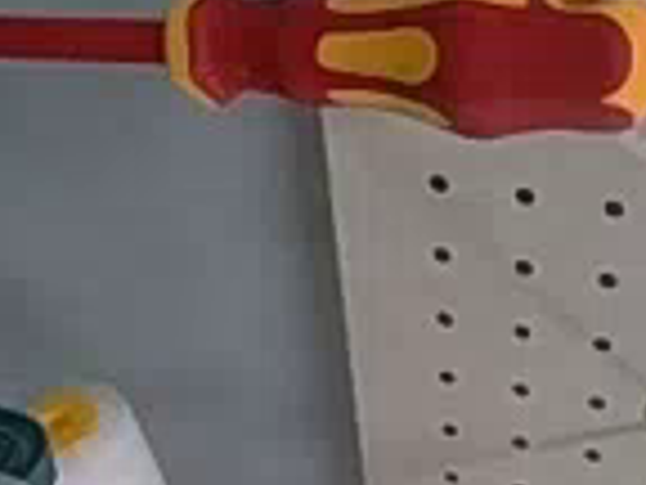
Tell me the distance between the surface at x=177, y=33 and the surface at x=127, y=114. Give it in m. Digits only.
0.195

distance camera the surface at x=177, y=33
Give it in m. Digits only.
0.206

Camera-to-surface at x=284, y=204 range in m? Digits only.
0.393

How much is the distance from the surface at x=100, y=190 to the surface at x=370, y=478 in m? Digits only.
0.163

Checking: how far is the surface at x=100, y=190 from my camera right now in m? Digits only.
0.427

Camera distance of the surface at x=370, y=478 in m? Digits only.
0.423

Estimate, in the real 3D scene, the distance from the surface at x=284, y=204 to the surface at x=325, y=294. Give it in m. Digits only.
0.044

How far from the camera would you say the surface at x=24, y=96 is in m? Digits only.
0.411

